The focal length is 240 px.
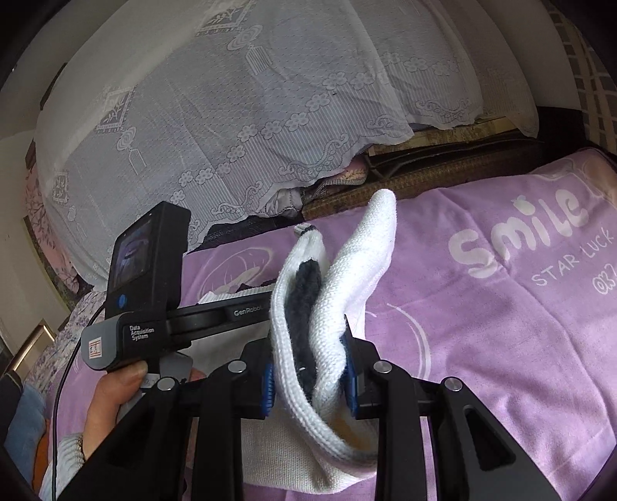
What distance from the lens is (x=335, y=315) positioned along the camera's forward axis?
104 mm

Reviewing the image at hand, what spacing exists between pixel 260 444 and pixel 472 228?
30.3 centimetres

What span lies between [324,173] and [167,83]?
20.33 inches

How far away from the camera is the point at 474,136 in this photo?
0.401 meters

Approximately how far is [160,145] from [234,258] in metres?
0.426

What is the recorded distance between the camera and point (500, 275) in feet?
0.596

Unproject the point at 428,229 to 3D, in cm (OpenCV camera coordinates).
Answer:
(14.6, -4.1, 26.7)

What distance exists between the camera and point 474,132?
0.396 metres

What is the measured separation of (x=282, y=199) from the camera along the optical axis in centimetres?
55.8

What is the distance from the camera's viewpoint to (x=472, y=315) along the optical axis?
166mm

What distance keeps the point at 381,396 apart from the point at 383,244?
0.304 feet

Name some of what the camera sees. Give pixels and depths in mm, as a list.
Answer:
- purple blanket (501,328): 141 mm

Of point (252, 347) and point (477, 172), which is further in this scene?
point (477, 172)

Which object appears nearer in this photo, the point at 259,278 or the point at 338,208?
the point at 259,278

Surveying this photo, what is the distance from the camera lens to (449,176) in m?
0.454

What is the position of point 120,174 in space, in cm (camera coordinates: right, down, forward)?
(-59.7, -27.8, 53.1)

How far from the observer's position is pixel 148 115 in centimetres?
45.9

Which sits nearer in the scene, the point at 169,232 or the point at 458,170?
the point at 169,232
